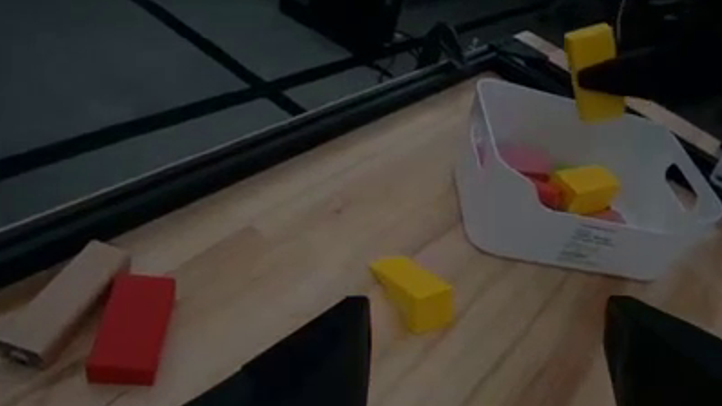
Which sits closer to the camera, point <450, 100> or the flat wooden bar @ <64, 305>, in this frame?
The flat wooden bar @ <64, 305>.
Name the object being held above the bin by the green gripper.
The gripper above the bin is black, not green, and it is holding a yellow block.
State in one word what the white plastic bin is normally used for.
storage
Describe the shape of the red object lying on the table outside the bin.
a flat rectangular block
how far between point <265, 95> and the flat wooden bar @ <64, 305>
About 192.7 centimetres.
